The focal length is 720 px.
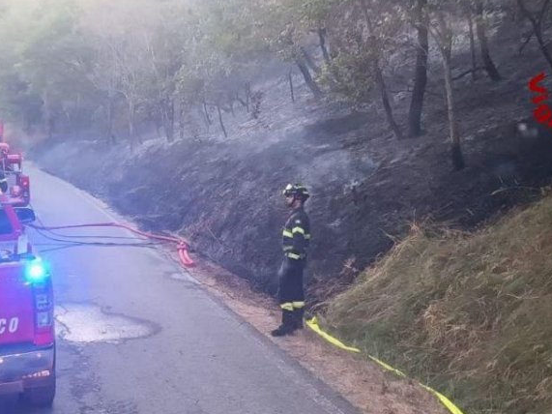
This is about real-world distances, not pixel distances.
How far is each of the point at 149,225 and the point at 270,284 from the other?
8577 mm

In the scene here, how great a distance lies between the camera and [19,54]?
47.4 meters

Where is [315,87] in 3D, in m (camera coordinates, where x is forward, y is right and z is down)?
(20.98, 1.14, -3.47)

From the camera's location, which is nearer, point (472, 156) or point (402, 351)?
point (402, 351)

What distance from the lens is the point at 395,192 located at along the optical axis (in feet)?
39.2

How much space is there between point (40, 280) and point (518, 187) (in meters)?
6.89

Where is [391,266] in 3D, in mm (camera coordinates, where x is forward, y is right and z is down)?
(10087, 1581, 820)

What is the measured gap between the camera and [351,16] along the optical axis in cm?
1307

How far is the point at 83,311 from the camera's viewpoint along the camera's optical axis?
10484mm

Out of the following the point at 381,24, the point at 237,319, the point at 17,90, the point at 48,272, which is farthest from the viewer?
the point at 17,90

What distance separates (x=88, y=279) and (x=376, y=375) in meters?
6.59

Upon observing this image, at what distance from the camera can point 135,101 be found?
34.5 m

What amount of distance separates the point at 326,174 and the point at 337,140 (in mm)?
2077

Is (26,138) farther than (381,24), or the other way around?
(26,138)

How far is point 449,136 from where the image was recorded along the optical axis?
12.8m

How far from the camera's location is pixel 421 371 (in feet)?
25.5

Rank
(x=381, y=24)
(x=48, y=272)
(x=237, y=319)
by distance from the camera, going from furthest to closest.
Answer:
(x=381, y=24) > (x=237, y=319) > (x=48, y=272)

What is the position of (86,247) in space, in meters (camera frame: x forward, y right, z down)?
(16.01, -4.29, 0.91)

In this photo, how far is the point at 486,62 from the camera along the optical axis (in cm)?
1396

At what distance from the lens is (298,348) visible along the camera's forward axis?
8.84 meters

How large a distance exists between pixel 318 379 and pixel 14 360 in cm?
319

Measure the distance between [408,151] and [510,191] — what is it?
3.00 metres

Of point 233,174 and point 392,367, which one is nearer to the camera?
point 392,367
